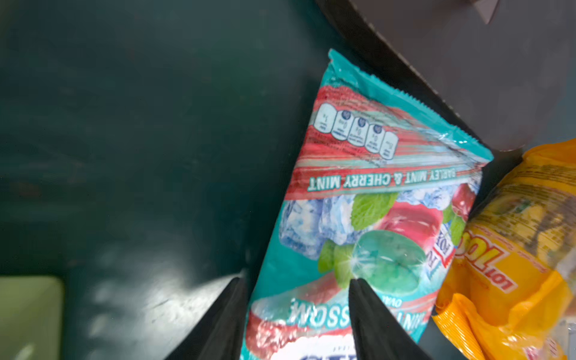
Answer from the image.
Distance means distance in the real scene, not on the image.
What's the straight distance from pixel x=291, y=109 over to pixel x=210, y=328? 8.7 cm.
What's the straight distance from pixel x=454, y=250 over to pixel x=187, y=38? 17.4 cm.
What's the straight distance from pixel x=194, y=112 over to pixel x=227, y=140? 1.7 cm.
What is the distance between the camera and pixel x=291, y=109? 10.0 cm.
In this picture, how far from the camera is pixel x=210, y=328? 6.3 cm.
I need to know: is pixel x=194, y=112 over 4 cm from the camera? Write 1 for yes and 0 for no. 1
